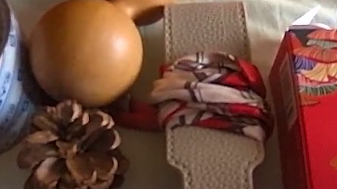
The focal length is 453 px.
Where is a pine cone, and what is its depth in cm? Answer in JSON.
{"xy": [70, 153], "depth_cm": 19.5}
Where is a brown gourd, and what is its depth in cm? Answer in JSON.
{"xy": [94, 44], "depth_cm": 20.6}
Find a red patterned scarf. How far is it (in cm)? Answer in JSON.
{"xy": [207, 98], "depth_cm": 20.7}
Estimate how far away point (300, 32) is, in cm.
21.4
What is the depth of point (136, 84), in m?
0.254
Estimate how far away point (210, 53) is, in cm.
21.9
